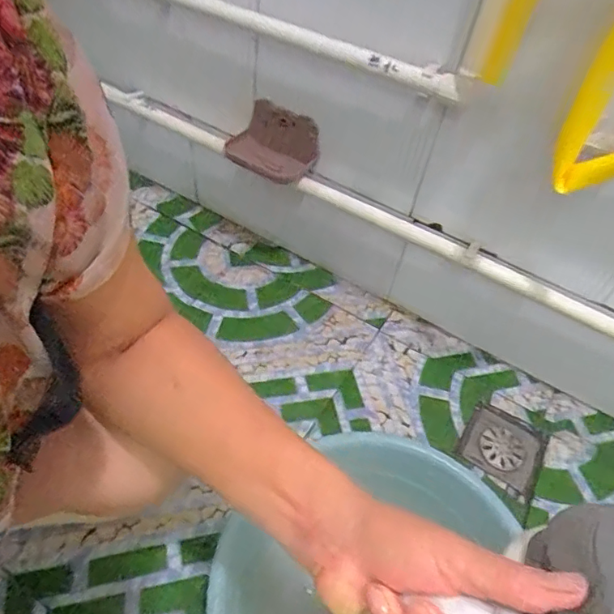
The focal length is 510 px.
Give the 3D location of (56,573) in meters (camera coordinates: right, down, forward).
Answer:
(-0.303, 0.321, 0.613)

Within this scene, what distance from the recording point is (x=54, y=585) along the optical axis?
1.985ft

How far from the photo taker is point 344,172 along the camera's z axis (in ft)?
2.578

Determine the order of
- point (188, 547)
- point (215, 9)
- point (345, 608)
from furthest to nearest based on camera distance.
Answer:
point (215, 9), point (188, 547), point (345, 608)

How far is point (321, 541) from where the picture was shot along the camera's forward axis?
0.270 metres

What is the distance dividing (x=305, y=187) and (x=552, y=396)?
51.9 cm

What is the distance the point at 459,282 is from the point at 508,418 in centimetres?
22.7

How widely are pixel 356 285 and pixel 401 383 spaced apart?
206 mm

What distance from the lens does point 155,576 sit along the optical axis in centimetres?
61.8

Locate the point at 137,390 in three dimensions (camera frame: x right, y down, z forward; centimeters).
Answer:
(-10.6, 5.2, 31.7)

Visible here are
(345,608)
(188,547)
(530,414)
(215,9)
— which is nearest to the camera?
(345,608)

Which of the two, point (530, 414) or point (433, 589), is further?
point (530, 414)

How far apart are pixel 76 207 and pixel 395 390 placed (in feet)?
2.126

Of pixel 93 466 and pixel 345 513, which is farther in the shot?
pixel 93 466

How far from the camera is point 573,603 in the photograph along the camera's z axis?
209 mm

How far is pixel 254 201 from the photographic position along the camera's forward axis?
37.54 inches

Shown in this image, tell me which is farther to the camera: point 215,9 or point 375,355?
point 375,355

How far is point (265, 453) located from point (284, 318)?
589mm

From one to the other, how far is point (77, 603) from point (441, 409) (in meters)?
0.555

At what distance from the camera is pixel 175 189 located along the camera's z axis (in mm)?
1042

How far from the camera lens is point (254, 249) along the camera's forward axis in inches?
38.35

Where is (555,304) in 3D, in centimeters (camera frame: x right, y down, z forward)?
(33.9, -0.3, 69.2)

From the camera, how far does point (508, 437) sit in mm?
780
